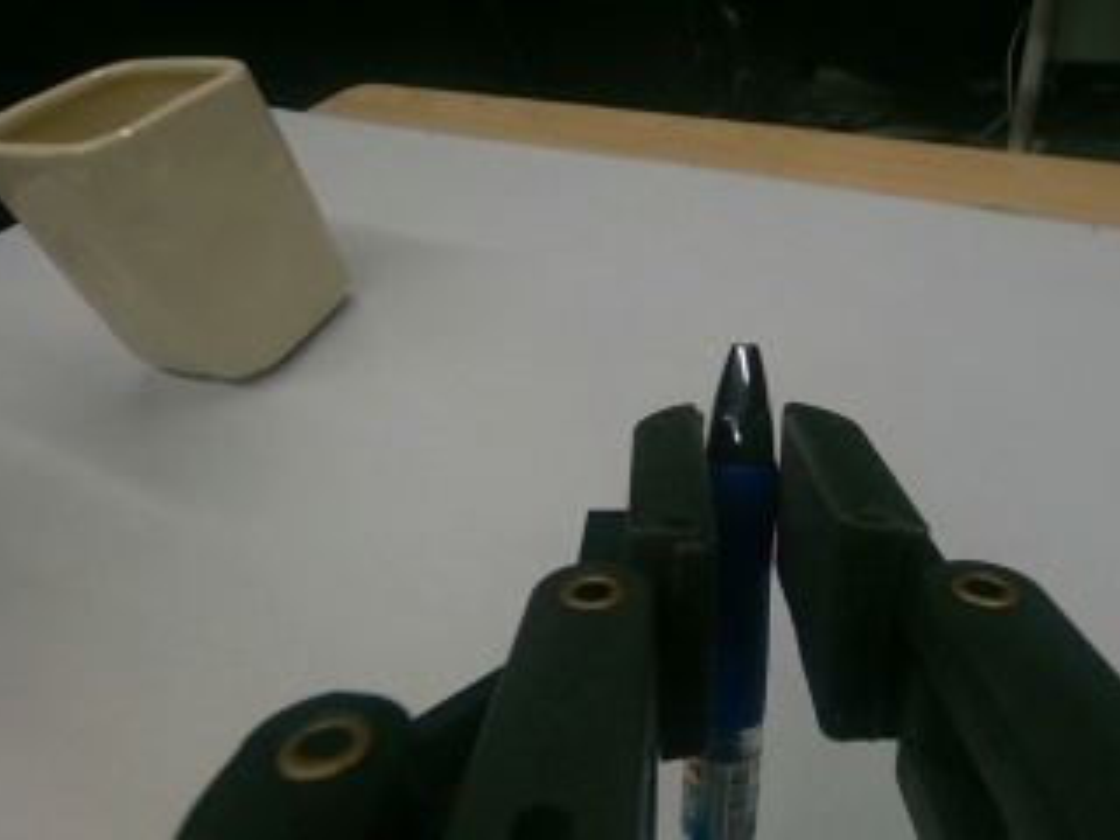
- Relative to the cup, is the camera's pointing error a rightward one?
- Yes
- Is the cup closest to the right or left edge of the photo?
- Left
